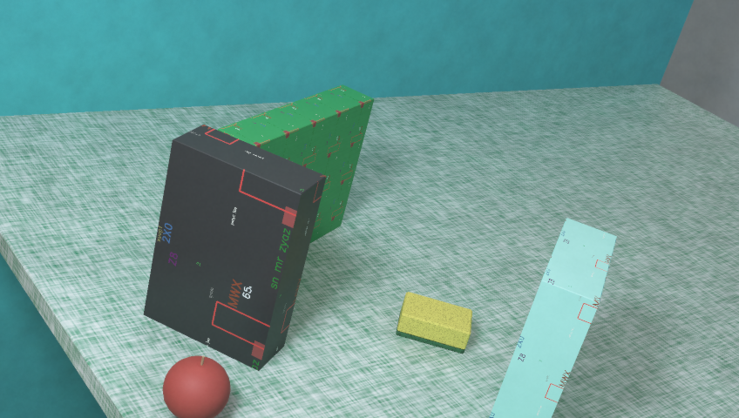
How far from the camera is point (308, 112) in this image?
4.121ft

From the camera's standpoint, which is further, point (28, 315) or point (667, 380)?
point (28, 315)

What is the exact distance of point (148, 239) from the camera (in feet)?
4.232

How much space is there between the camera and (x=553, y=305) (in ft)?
3.258

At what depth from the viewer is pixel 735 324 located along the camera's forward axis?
148.1 cm

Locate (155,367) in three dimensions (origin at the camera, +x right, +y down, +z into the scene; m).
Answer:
(-0.233, 0.173, 1.067)

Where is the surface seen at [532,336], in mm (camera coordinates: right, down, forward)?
(169, 132, 1014)

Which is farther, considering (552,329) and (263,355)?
(263,355)

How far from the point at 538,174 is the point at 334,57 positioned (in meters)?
0.437

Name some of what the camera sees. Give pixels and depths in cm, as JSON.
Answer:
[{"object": "box", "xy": [556, 323], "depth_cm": 100.0}]

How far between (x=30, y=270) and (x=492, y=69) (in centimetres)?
122.5

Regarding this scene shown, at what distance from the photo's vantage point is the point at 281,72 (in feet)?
5.837

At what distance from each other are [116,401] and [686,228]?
1128 mm

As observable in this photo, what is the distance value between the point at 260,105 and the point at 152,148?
302 mm

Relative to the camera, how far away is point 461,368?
1205 mm

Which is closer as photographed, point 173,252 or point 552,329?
point 552,329

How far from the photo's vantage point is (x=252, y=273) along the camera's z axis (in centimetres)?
106.0

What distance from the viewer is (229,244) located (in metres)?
1.059
